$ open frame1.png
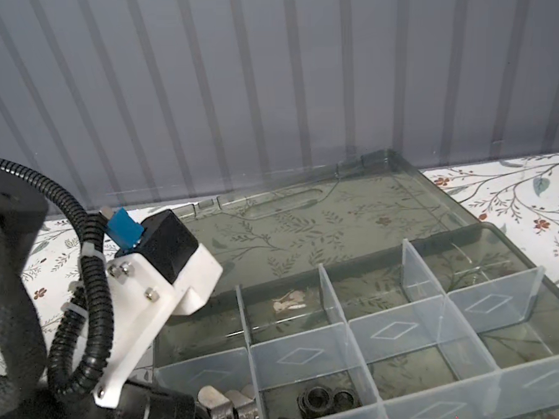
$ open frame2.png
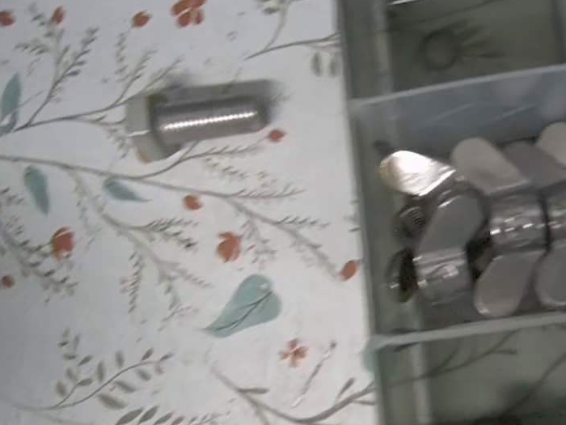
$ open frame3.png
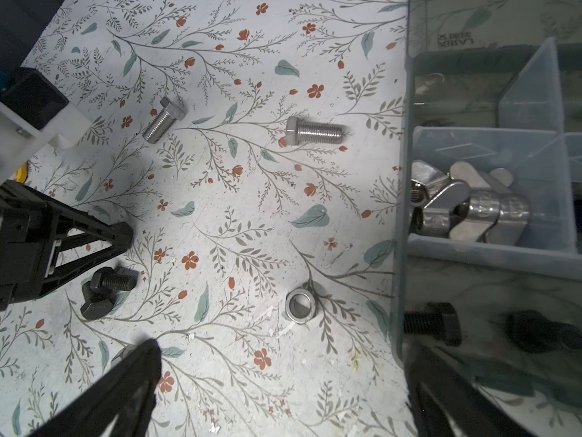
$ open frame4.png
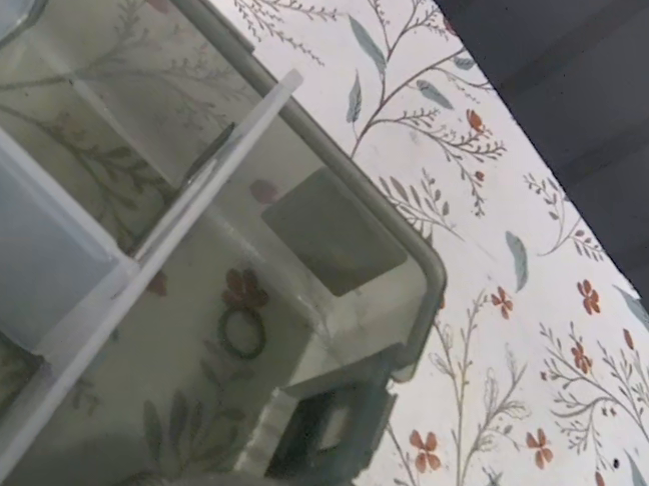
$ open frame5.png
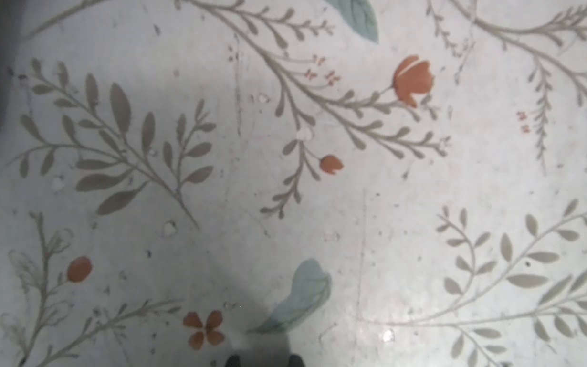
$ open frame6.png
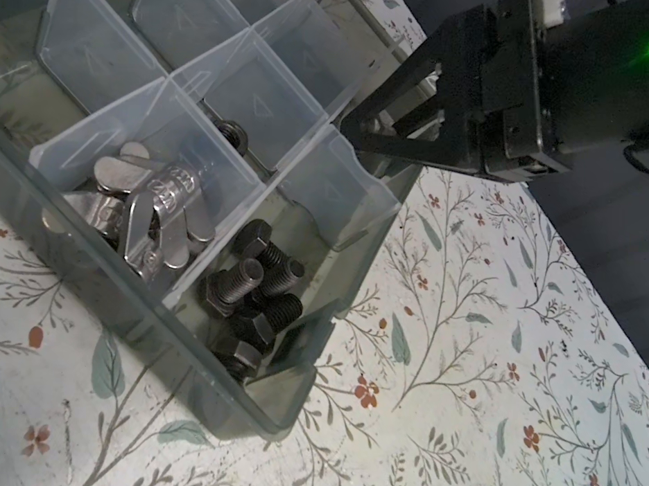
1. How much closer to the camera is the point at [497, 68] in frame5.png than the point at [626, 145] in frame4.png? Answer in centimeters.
29.2 cm.
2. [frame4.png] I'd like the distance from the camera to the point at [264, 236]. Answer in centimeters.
20.5 cm.
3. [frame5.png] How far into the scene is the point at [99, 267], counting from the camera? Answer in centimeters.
8.5 cm.
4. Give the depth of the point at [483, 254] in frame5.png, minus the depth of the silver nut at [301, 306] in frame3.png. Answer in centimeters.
-8.8 cm.
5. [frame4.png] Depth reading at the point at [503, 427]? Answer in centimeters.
26.1 cm.
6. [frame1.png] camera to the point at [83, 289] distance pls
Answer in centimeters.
17.1 cm.
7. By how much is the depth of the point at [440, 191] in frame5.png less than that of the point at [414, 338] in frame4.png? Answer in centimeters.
7.5 cm.
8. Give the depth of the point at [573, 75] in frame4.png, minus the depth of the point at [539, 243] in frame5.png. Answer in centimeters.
28.1 cm.
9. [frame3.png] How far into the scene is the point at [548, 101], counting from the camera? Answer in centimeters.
14.8 cm.
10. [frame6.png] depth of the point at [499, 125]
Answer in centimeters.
23.9 cm.
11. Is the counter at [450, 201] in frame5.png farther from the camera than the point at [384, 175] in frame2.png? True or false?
False.
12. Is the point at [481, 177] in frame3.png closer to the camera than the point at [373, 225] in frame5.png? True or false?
False.
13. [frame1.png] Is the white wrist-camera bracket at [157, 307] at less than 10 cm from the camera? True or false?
False.
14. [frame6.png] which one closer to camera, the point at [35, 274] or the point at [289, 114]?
The point at [35, 274].
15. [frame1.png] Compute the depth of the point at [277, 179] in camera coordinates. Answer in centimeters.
57.7 cm.
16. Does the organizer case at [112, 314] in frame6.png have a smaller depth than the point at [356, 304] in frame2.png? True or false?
True.
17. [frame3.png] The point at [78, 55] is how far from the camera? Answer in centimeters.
35.5 cm.
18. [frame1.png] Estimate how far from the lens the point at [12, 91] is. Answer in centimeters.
53.1 cm.
